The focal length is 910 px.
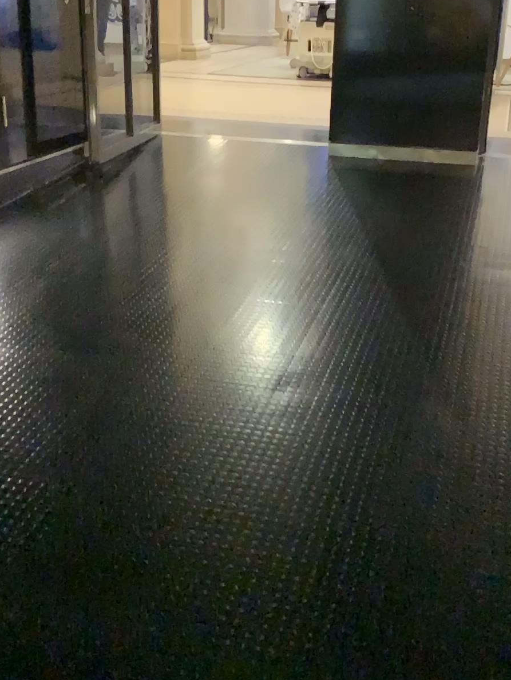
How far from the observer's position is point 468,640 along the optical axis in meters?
2.06

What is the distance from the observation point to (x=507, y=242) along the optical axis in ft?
14.6

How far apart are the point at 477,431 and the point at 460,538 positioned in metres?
0.55

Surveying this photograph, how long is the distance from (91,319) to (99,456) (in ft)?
3.29

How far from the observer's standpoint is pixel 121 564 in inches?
90.9

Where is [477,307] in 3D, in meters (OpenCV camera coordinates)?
(0.91, -0.14, 3.73)

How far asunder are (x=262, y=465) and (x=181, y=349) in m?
0.82

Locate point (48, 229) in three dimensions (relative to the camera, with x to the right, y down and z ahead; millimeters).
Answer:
(-1036, -554, 4604)

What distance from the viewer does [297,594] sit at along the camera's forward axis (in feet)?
7.27

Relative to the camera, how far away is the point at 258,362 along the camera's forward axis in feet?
10.8

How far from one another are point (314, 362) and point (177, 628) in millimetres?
1383

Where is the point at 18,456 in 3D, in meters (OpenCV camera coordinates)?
(-0.70, 0.34, 2.75)

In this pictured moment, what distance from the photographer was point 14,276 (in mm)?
4049

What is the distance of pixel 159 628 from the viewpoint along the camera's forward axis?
2111mm

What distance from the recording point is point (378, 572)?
7.47ft

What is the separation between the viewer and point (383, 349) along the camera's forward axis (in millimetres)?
3389
